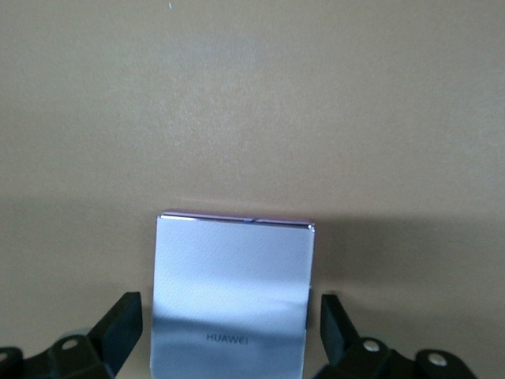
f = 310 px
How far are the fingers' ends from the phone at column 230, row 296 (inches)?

1.2 inches

